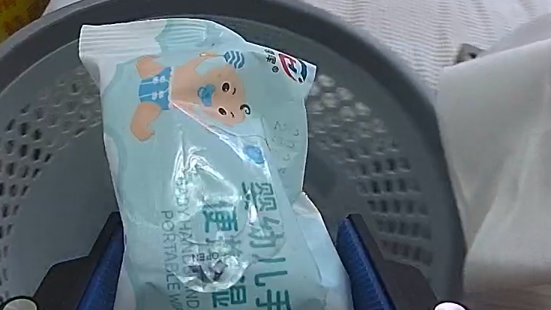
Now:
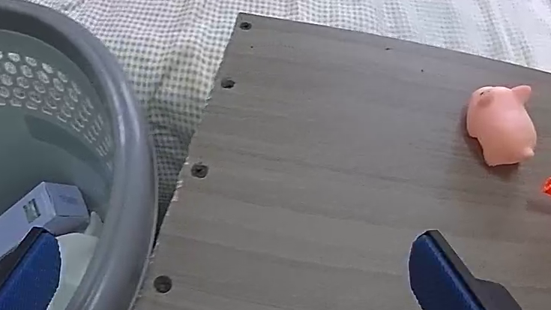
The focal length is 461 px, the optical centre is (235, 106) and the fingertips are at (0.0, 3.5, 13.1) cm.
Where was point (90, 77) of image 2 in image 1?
[389, 85]
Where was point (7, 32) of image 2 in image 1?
[245, 23]
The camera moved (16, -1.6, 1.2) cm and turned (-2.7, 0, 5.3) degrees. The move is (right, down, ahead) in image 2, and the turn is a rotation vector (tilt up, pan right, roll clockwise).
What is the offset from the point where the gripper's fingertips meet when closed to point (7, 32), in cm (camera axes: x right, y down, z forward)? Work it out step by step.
In image 1: (245, 23)
Lens distortion: too large to triangulate
Depth by eye ~ 26.4 cm
Right of the camera ~ -14.5 cm
Down from the camera ~ -4.7 cm
From the fingertips = (right, down, depth) - fingertips = (-14.5, -4.7, 26.4) - (0.0, 3.5, 13.1) = (-14.5, -8.2, 13.3) cm
Between the fingers? no
